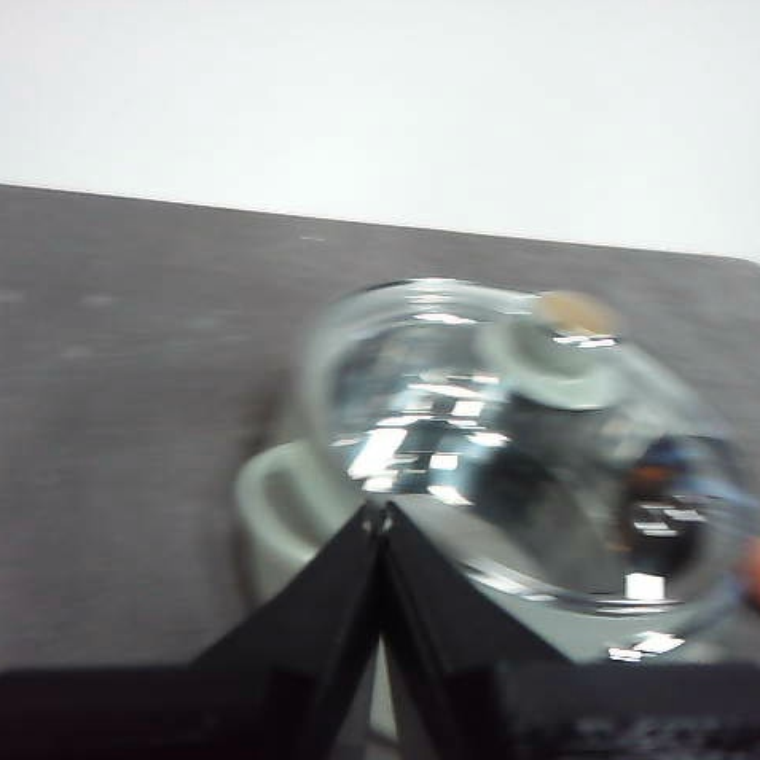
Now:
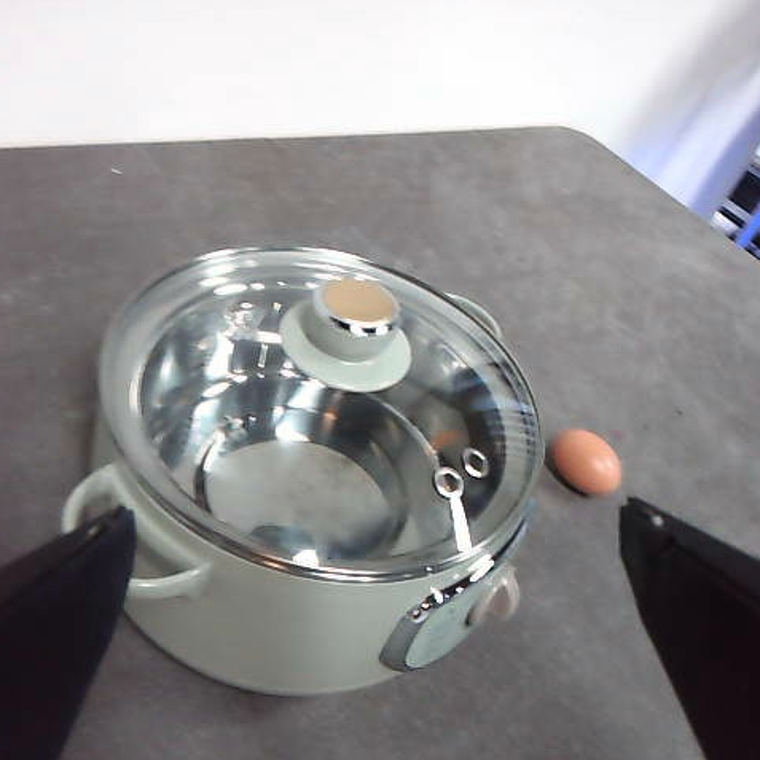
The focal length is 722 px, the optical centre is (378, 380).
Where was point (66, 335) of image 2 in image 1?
[249, 363]
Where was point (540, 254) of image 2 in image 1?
[722, 369]
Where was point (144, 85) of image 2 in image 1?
[348, 167]
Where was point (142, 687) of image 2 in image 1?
hidden
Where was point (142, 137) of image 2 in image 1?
[337, 215]
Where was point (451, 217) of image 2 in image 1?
[627, 321]
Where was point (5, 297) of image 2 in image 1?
[201, 322]
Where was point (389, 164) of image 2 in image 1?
[565, 268]
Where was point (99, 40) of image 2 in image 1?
[319, 122]
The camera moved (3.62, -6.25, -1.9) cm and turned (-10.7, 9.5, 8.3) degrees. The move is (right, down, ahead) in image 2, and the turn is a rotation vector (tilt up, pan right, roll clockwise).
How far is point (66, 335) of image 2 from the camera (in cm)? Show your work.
Same point in image 1: (249, 363)
Lens distortion: small
Without the rotation = (249, 363) rotated by (10.7, -9.5, -8.3) degrees = (105, 252)
Disparity in y = 252 - 335 = -83 px
Pixels from centre = 252 - 380 = -128 px
Depth = (focal length · move down - pixels from centre · move ahead) / disparity = (722 · (-6.25) - (-128) · (-1.9)) / (-83) = (-4512.5 - 243.2) / (-83) = -4755.7 / (-83) = 57.3 cm
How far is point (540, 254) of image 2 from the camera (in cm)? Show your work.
Same point in image 1: (722, 369)
Lens distortion: small
Without the rotation = (722, 369) rotated by (10.7, -9.5, -8.3) degrees = (577, 197)
Disparity in y = 197 - 254 = -57 px
Pixels from centre = 197 - 380 = -183 px
Depth = (focal length · move down - pixels from centre · move ahead) / disparity = (722 · (-6.25) - (-183) · (-1.9)) / (-57) = (-4512.5 - 347.7) / (-57) = -4860.2 / (-57) = 85.3 cm
